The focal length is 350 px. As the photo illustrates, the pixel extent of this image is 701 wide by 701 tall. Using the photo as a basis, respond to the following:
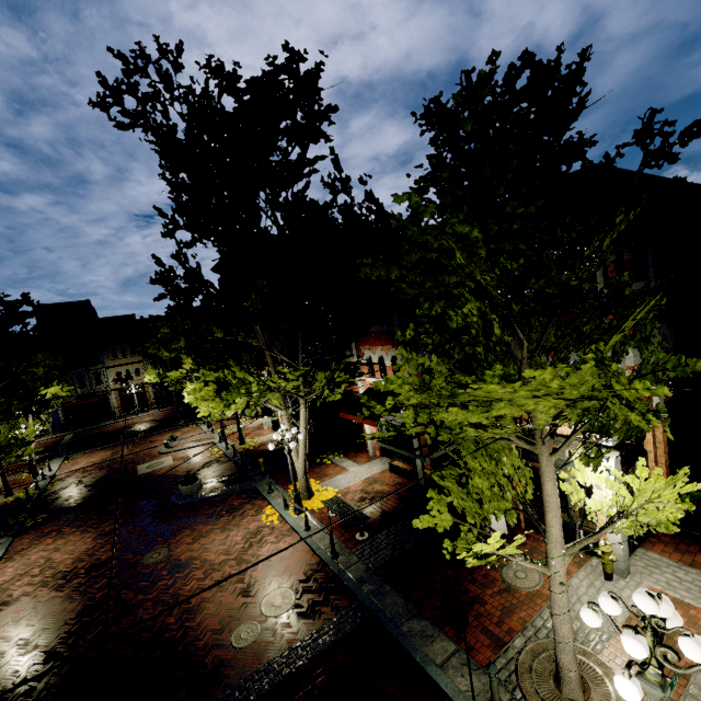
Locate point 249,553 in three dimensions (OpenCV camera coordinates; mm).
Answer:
(-3516, 7051, 12164)

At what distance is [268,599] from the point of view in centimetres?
992

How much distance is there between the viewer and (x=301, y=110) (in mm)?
10844

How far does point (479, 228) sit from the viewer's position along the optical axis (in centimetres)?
405

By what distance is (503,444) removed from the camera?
7562mm

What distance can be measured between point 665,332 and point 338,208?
1055cm

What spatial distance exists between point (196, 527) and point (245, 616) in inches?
239

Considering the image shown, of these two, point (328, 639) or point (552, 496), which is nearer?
point (552, 496)

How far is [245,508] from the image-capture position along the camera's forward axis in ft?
50.3

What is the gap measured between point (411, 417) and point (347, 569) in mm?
7686

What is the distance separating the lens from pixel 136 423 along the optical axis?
37.6 m

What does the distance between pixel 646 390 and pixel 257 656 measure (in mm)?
9758

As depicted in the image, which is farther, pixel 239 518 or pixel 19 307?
pixel 239 518

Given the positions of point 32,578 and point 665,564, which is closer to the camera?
point 665,564

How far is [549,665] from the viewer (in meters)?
6.88

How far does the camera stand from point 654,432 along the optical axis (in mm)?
9945

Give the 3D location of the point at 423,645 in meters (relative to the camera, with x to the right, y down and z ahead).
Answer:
(1.60, 6.49, 7.71)

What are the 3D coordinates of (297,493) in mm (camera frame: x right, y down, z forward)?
(-2101, 5652, 13859)

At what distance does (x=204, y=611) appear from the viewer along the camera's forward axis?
389 inches

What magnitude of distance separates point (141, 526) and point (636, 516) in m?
17.5

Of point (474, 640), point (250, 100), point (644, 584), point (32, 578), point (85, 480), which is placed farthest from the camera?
point (85, 480)

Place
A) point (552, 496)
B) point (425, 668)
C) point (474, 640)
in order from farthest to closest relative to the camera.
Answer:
1. point (474, 640)
2. point (425, 668)
3. point (552, 496)

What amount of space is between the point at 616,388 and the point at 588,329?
252cm
